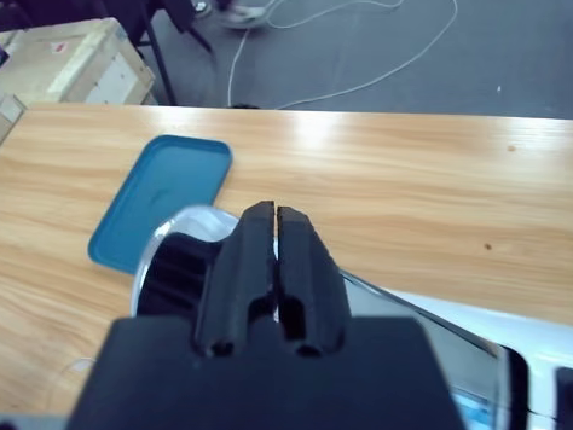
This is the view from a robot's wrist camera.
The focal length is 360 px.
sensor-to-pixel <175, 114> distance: 63.1 cm.
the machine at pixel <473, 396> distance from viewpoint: 15.2 cm.
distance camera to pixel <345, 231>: 44.5 cm.
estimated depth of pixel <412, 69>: 159.8 cm.
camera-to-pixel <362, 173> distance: 48.2 cm.
